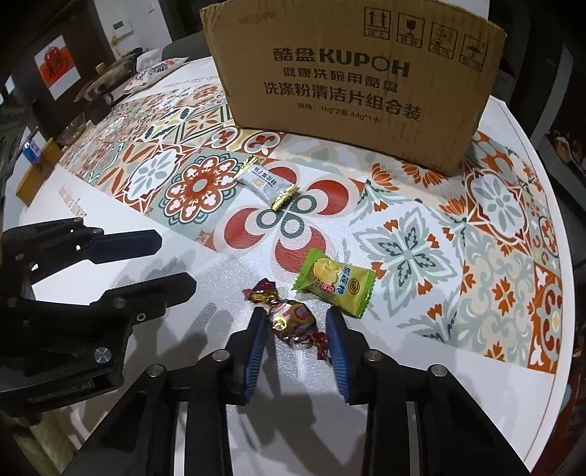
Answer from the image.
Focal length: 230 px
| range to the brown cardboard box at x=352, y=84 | 13.3 cm |
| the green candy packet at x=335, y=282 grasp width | 2.5 cm |
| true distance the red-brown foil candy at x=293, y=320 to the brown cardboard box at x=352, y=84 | 16.9 cm |
